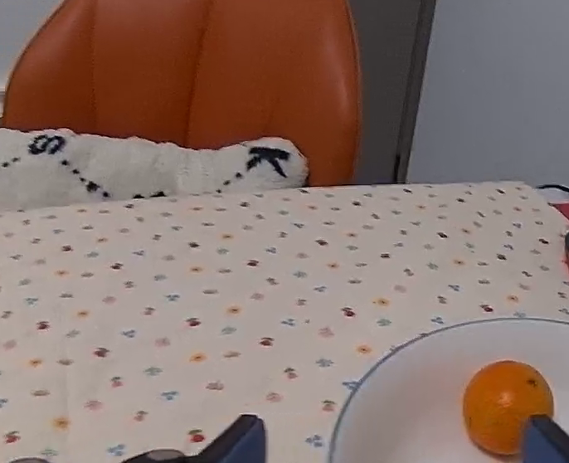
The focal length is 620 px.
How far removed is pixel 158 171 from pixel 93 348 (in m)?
0.397

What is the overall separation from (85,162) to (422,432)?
1.809ft

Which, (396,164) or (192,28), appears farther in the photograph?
(396,164)

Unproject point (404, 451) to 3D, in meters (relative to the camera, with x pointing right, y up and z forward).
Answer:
(0.047, -0.089, 0.236)

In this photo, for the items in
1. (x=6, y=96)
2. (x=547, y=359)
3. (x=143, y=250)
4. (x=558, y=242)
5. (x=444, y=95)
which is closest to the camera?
(x=547, y=359)

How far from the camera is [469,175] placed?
1528 mm

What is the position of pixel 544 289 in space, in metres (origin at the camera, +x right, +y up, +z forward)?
(0.173, -0.037, 0.386)

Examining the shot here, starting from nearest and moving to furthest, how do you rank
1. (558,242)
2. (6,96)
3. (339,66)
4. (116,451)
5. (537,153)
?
(116,451) → (558,242) → (339,66) → (6,96) → (537,153)

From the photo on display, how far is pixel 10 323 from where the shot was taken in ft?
1.074

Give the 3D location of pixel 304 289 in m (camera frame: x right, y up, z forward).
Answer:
(0.012, -0.035, 0.368)

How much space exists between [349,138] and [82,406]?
1.472 feet

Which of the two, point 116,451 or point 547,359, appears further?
point 547,359

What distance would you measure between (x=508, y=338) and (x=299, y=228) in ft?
0.653

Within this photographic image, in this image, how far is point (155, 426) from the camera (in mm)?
265

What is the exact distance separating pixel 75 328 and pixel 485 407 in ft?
0.719

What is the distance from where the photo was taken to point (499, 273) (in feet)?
1.315

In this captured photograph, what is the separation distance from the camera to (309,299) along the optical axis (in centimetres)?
35.9

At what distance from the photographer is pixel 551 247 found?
441mm

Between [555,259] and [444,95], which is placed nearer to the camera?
[555,259]

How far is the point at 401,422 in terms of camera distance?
0.798 ft

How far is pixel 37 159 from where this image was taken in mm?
679

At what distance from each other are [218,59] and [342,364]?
53.5 cm

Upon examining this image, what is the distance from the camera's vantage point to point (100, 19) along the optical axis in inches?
29.48
